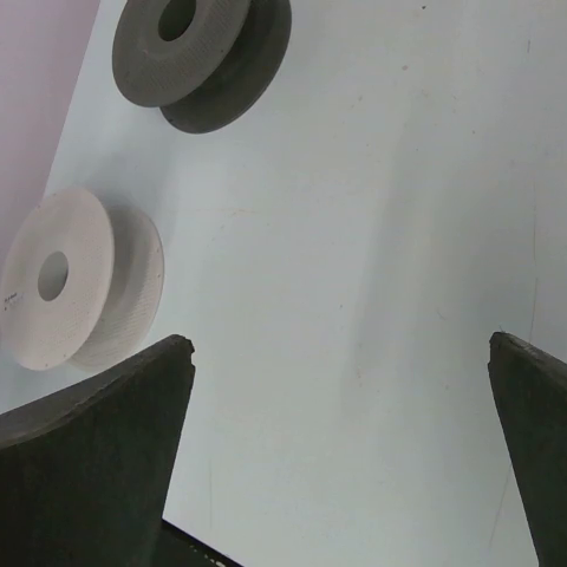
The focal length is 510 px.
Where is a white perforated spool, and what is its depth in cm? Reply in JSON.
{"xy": [47, 327], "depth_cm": 52.5}
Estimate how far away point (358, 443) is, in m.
0.401
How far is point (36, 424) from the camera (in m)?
0.080
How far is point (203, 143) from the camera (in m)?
0.560
